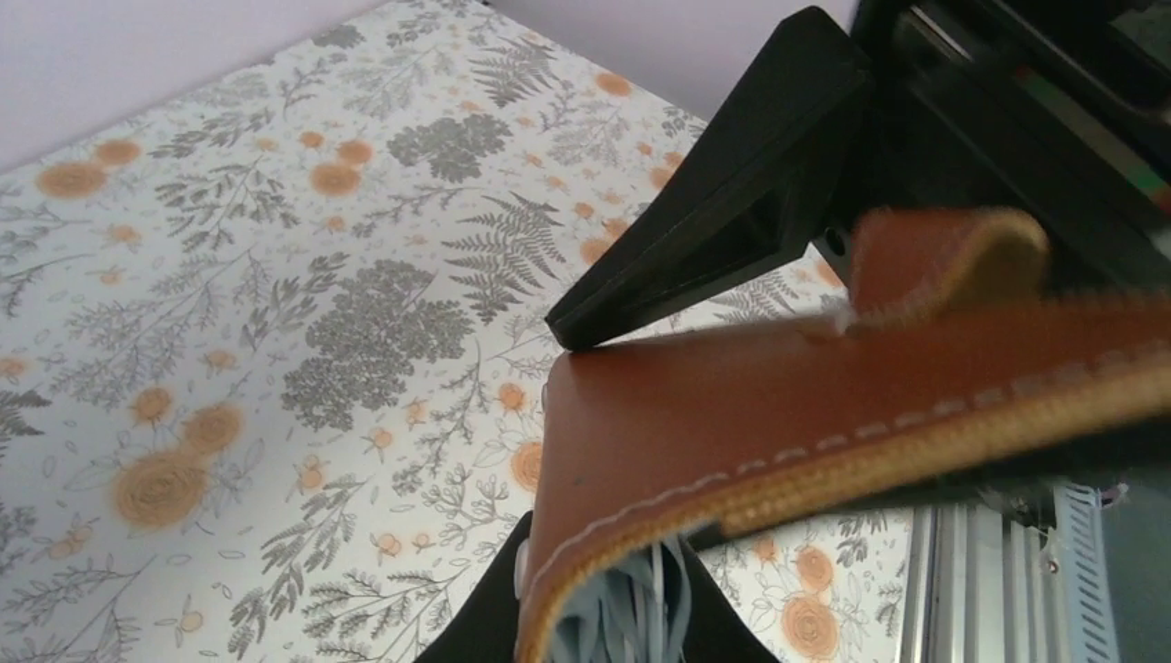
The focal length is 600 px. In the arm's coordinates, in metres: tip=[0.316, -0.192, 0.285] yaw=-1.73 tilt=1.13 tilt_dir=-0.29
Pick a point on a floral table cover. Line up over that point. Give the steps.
Floral table cover: pixel (294, 254)
Where the gripper would land: below the picture
Error right in the picture ≈ -0.165 m
Error up in the picture ≈ 0.292 m
Picture right, in the arm's axes = (cos(yaw), sin(yaw)) = (cos(-1.73), sin(-1.73)) = (-0.159, -0.987)
Picture up, in the arm's axes = (-sin(yaw), cos(yaw)) = (0.987, -0.159)
Move = error right * picture right + error up * picture up = -0.165 * (-0.159, -0.987) + 0.292 * (0.987, -0.159) = (0.314, 0.116) m
New position = tip + move = (0.316, -0.192) + (0.314, 0.116) = (0.630, -0.076) m
Distance to move = sqrt(0.314^2 + 0.116^2) = 0.335 m
Lined up before moving (within 0.02 m)? 0.335 >= 0.02, so no
